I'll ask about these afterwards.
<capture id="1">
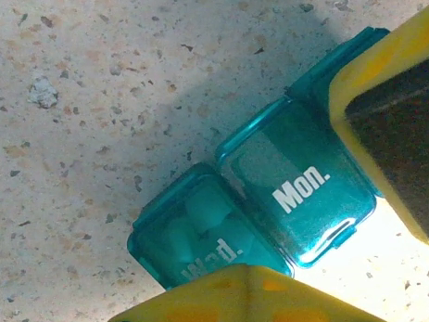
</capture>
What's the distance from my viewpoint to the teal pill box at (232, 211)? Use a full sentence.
Measured from the camera, the teal pill box at (232, 211) is 3.7 inches away.
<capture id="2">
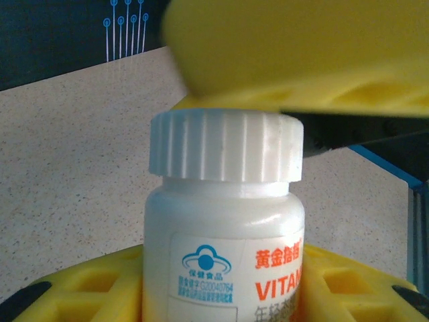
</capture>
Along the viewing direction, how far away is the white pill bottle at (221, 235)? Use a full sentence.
From the lens, the white pill bottle at (221, 235) is about 2.0 inches away.
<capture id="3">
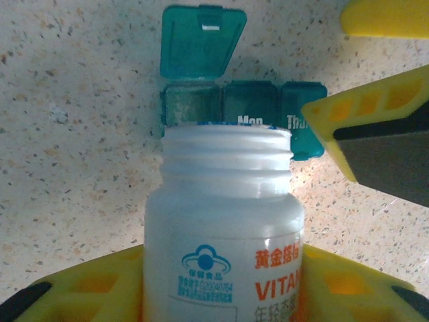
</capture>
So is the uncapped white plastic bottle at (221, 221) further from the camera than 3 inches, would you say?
No.
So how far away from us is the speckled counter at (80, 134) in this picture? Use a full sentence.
The distance between the lens and the speckled counter at (80, 134) is 5.1 inches.
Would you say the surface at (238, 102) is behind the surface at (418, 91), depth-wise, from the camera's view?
Yes.
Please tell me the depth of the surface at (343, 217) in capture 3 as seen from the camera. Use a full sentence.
The camera sees the surface at (343, 217) in capture 3 at a depth of 7.1 inches.
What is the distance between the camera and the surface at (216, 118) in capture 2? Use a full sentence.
The estimated depth of the surface at (216, 118) in capture 2 from the camera is 2.1 inches.
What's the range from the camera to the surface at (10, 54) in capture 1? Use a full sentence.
The range from the camera to the surface at (10, 54) in capture 1 is 4.1 inches.
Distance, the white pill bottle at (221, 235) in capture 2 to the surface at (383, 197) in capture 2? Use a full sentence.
The real-world distance between the white pill bottle at (221, 235) in capture 2 and the surface at (383, 197) in capture 2 is approximately 23.2 inches.
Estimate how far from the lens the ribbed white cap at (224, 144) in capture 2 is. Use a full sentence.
The range from the camera to the ribbed white cap at (224, 144) in capture 2 is 2.1 inches.
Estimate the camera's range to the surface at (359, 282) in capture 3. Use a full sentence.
The distance between the lens and the surface at (359, 282) in capture 3 is 2.7 inches.
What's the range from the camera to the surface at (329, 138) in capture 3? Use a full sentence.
The z-distance from the camera to the surface at (329, 138) in capture 3 is 3.9 inches.
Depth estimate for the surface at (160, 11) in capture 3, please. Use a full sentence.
From where the picture was taken, the surface at (160, 11) in capture 3 is about 5.2 inches away.
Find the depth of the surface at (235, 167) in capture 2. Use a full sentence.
From the look of it, the surface at (235, 167) in capture 2 is 2.1 inches from the camera.
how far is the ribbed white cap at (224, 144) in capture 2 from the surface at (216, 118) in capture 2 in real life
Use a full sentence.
The surface at (216, 118) in capture 2 and the ribbed white cap at (224, 144) in capture 2 are 0.2 inches apart.
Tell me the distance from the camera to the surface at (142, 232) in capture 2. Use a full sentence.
The image puts the surface at (142, 232) in capture 2 at a depth of 13.2 inches.
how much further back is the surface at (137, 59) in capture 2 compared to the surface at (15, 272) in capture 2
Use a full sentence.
With the surface at (15, 272) in capture 2 set to zero depth, the surface at (137, 59) in capture 2 sits at 14.5 inches.
